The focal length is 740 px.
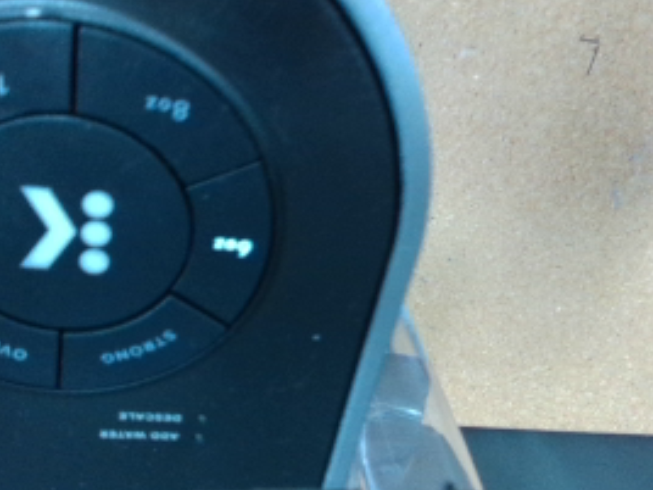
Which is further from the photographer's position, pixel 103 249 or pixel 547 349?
pixel 547 349

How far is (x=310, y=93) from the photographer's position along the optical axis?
113 millimetres

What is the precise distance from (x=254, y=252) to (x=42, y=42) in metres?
0.05

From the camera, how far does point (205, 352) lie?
0.14 m

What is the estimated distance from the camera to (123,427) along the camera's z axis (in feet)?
0.47

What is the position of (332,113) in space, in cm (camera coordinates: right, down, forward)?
(0.1, -2.0, 11.5)

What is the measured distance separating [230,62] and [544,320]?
19.08 inches

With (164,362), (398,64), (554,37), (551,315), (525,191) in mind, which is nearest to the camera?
(398,64)

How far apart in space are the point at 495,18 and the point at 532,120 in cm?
7.2

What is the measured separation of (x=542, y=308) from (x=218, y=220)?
46.3 cm

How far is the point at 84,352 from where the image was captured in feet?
0.43

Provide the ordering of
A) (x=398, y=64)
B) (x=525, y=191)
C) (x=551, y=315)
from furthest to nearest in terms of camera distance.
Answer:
(x=551, y=315), (x=525, y=191), (x=398, y=64)

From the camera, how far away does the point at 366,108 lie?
0.380ft

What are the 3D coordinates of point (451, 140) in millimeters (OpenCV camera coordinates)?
(78, -66, 466)

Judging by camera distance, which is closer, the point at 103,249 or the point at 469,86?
the point at 103,249

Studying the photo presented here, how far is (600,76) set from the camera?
458 mm

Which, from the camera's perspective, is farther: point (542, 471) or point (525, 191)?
point (542, 471)

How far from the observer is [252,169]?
11.8cm

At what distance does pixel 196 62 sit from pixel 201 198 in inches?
0.87

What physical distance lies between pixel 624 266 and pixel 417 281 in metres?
0.15

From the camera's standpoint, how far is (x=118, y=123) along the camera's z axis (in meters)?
0.11

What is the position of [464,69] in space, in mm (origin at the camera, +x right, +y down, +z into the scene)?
(82, -104, 442)

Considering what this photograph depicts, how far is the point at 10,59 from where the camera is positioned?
10.3 centimetres
